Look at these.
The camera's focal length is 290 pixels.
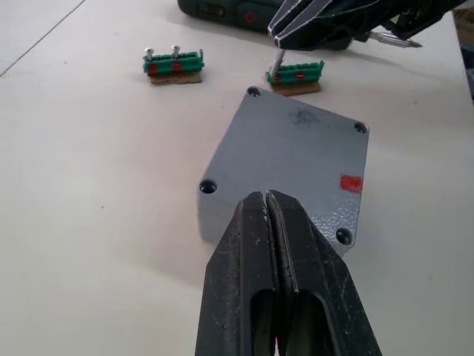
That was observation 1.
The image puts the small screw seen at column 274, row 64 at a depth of 24 centimeters.
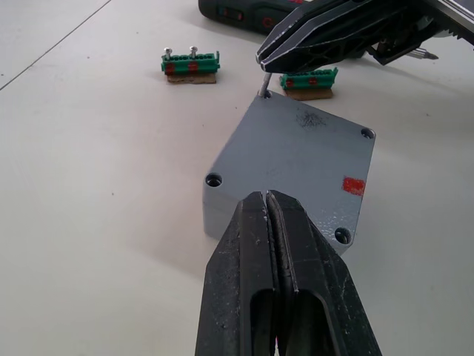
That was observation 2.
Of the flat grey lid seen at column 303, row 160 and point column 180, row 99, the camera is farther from point column 180, row 99.
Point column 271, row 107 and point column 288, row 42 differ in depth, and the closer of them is point column 288, row 42.
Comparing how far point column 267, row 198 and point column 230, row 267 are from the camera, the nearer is point column 230, row 267.
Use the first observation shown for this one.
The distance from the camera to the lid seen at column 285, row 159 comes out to 14 centimeters.
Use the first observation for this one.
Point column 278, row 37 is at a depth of 13 centimeters.
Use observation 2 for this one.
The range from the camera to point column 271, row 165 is 14 centimeters.
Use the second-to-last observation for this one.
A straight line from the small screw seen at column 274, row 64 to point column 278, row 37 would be 11 centimeters long.
